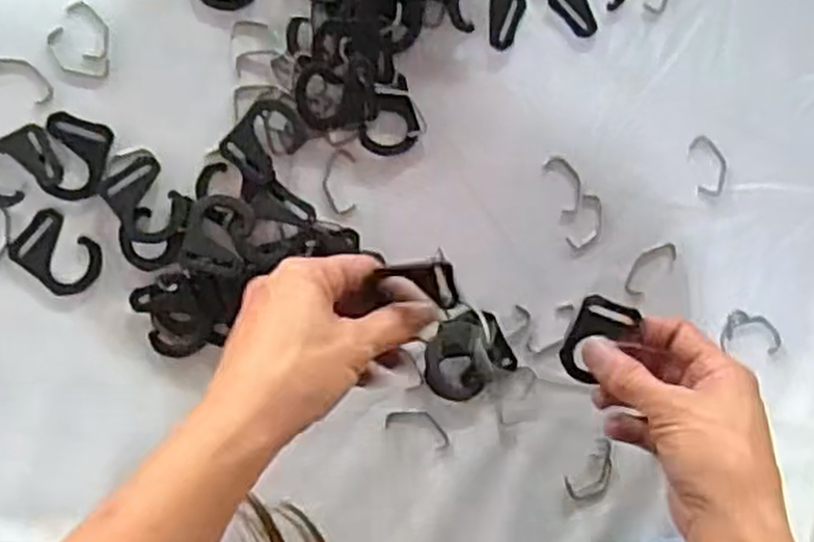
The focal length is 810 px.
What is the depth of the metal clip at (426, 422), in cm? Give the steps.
Opposite edges: (385, 416), (450, 442)
Real size ≈ 4.0 cm
Size in the image = √((450 - 385)² + (442 - 416)²) = 70 px
Depth = focal length × real size / size in the image = 810 × 4.0 / 70 = 46.3 cm
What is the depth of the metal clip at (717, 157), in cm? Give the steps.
Opposite edges: (701, 134), (716, 197)
Real size ≈ 3.9 cm
Size in the image = √((716 - 701)² + (197 - 134)²) = 65 px
Depth = focal length × real size / size in the image = 810 × 3.9 / 65 = 48.6 cm
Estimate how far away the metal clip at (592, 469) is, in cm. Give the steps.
Opposite edges: (612, 444), (568, 495)
Real size ≈ 4.0 cm
Size in the image = √((612 - 568)² + (495 - 444)²) = 67 px
Depth = focal length × real size / size in the image = 810 × 4.0 / 67 = 48.4 cm
